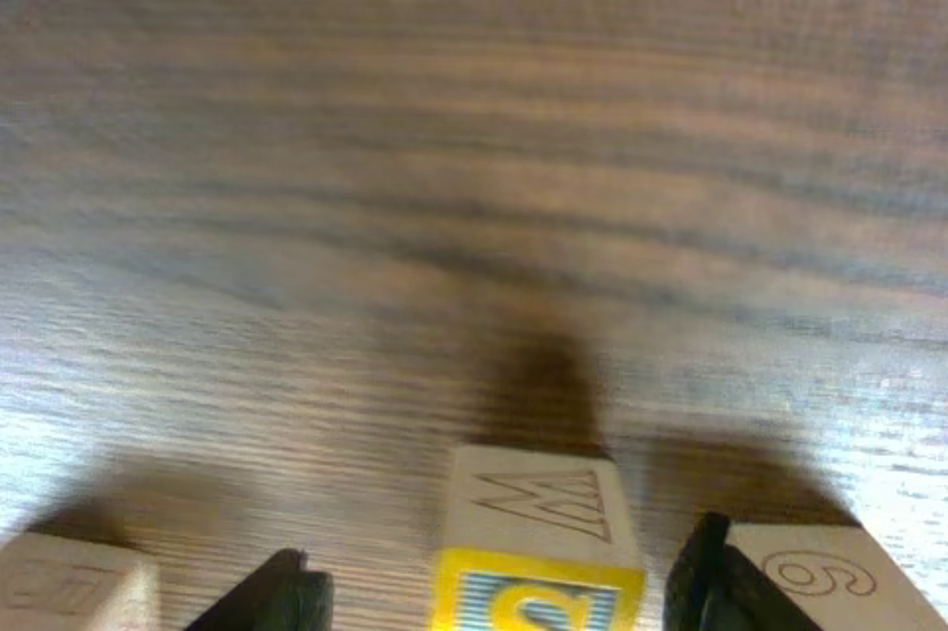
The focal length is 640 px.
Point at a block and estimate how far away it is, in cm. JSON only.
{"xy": [539, 564], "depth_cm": 9.0}
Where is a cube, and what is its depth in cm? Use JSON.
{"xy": [828, 564], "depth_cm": 10.9}
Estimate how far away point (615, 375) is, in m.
0.111
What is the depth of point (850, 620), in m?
0.098
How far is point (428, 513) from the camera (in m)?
0.124
